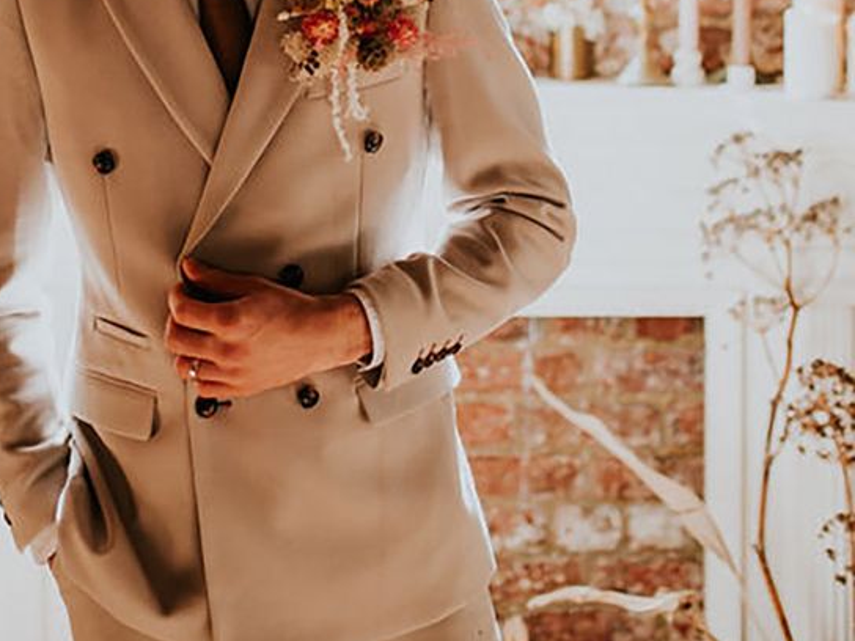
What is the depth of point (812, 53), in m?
3.041
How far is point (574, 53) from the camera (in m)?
3.225
